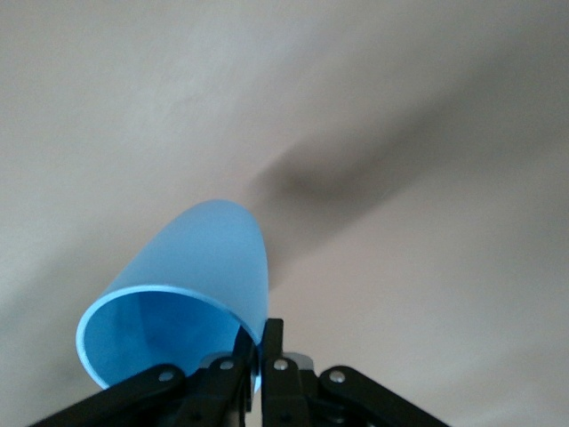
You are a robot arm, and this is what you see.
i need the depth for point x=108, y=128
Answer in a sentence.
Point x=108, y=128 appears at a camera distance of 32.3 centimetres.
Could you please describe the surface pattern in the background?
Plain, with soft, blurry shadows
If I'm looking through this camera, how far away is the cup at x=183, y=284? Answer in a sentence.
The cup at x=183, y=284 sits 12.7 centimetres from the camera.
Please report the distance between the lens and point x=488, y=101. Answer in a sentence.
From where the picture was taken, point x=488, y=101 is about 29.8 centimetres away.
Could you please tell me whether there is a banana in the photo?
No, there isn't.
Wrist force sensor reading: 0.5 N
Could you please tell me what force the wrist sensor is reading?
The wrist force sensor is reading 0.5 N.
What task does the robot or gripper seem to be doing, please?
Holding or moving a cup
